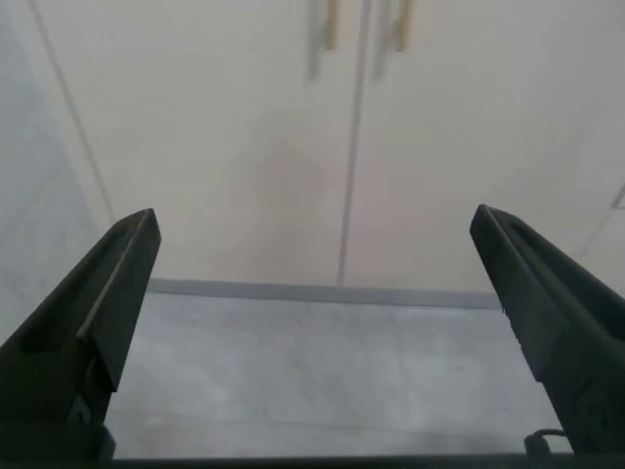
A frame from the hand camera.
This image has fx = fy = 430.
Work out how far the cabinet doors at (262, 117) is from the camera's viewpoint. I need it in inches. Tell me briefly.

The cabinet doors at (262, 117) sits about 23.1 inches away.

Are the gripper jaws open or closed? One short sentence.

The gripper jaws are open.

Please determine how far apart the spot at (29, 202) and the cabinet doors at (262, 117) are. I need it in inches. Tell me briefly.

That's roughly 13.4 inches.

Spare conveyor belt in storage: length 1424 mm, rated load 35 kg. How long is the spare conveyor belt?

1424 mm

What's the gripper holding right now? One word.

Nothing

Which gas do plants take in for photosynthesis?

Carbon dioxide

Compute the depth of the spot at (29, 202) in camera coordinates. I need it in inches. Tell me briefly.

That's 21.6 inches.

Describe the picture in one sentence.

Two dark gripper fingers frame a view of pale cabinet doors with gold-toned handles, above a light grey marbled surface.

